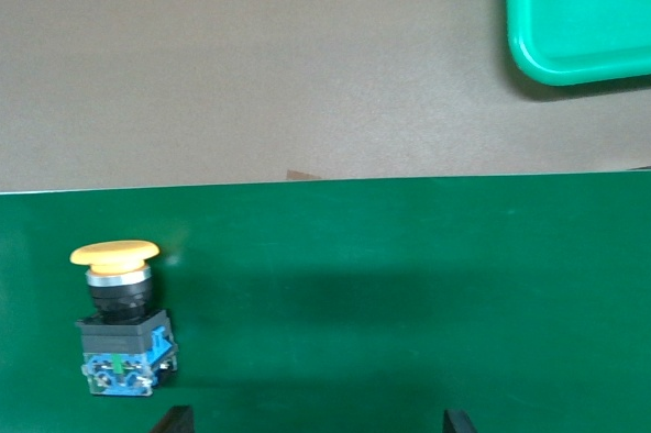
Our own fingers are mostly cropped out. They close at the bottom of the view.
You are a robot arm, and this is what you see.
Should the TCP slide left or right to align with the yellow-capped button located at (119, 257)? Left.
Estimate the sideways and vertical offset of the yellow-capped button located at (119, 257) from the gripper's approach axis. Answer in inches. Left by 4.0 inches and up by 2.3 inches.
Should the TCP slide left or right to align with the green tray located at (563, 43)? Right.
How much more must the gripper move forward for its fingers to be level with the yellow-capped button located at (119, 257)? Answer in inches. 1.9 inches.
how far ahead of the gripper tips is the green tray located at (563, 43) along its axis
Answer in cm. 11.6 centimeters.
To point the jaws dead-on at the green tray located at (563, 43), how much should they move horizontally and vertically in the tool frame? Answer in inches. Right by 5.6 inches and up by 7.3 inches.
